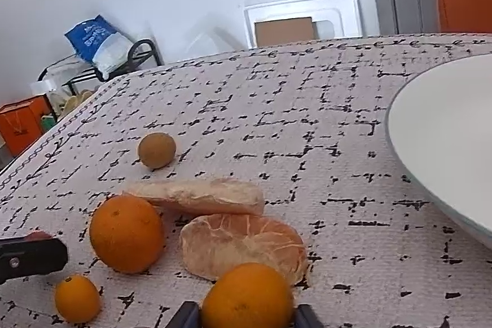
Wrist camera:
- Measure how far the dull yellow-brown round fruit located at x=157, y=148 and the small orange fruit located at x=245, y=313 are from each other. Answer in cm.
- It's about 18.8 cm.
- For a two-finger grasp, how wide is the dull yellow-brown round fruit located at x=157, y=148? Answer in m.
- 0.028 m
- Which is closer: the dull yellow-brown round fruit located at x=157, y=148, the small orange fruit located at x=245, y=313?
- Pretty sure it's the small orange fruit.
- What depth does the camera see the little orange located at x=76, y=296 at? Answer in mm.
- Somewhere near 197 mm.
